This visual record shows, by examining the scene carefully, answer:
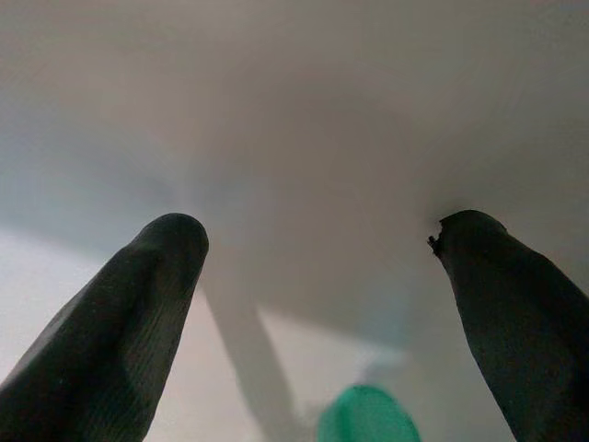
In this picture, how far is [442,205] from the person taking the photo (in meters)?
0.098

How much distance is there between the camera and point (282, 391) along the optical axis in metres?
0.131

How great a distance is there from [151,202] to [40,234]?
0.108ft

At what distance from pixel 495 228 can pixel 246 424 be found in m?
0.108

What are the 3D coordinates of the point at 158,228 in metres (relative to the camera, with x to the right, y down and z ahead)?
(-0.030, 0.002, 0.081)

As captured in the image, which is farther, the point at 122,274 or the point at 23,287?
the point at 23,287

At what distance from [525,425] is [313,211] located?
0.064 metres

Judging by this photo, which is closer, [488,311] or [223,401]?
[488,311]

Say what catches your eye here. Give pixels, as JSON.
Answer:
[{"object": "green round cap", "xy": [368, 417]}]

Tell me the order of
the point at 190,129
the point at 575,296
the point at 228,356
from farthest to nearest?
the point at 228,356 → the point at 190,129 → the point at 575,296

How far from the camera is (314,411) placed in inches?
5.28

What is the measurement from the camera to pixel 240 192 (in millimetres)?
97

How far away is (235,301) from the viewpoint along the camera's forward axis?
11.6 centimetres

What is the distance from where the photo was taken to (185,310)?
83 mm

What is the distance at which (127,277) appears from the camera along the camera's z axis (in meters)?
0.065

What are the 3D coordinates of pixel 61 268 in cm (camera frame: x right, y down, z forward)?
(-6.6, 1.4, 10.3)

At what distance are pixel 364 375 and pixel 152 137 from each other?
0.104m

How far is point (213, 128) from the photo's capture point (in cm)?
9.0
